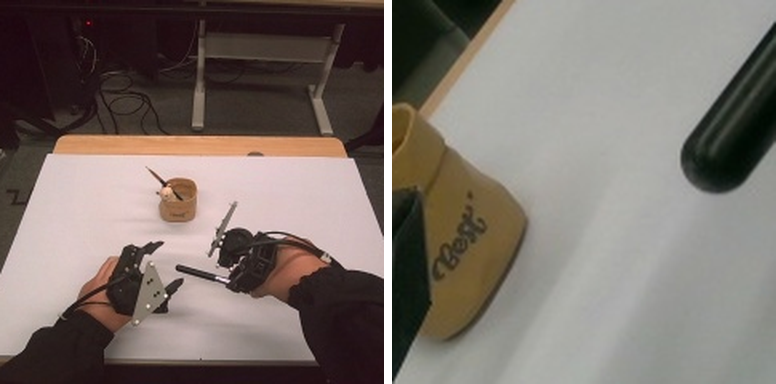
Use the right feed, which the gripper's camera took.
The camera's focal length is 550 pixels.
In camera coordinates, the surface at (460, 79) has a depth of 45 cm.
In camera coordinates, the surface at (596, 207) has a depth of 24 cm.
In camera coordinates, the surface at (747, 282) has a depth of 18 cm.
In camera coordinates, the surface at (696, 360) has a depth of 17 cm.
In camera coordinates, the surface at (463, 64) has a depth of 54 cm.
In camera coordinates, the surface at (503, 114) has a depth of 36 cm.
